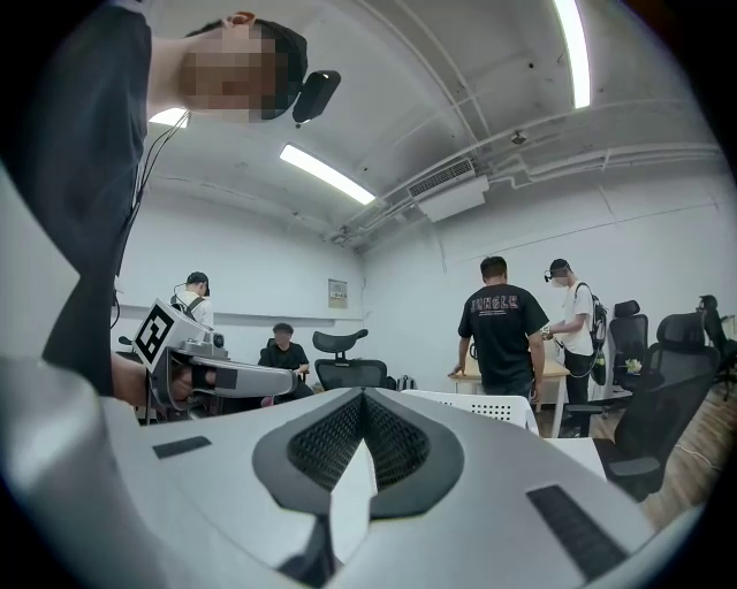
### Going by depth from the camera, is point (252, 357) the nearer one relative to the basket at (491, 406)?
no

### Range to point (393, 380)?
289.2 centimeters from the camera.

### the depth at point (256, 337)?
Looks like 230.9 centimeters.

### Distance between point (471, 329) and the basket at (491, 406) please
Close to 87.3 centimeters.

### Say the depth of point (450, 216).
Point (450, 216) sits about 258.4 centimeters away.

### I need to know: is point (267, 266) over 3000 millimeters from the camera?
no

